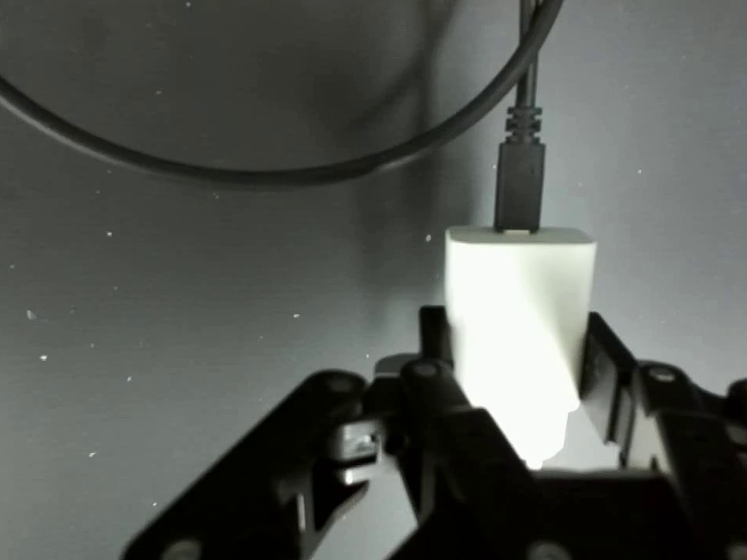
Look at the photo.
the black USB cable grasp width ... 1 cm
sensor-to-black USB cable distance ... 15 cm
